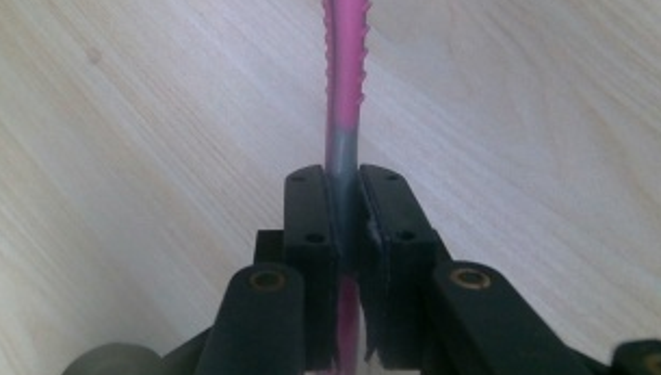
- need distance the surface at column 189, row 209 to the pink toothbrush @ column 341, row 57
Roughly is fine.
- 4 inches
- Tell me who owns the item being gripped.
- I can't tell from the photo who owns it.
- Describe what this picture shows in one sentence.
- A black two-fingered gripper holds a slim pink and grey object with ridged edges above a pale wood-grain surface.
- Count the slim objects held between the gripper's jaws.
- Just one
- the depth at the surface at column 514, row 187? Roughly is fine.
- 6 inches
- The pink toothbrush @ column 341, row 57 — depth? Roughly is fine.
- 3 inches
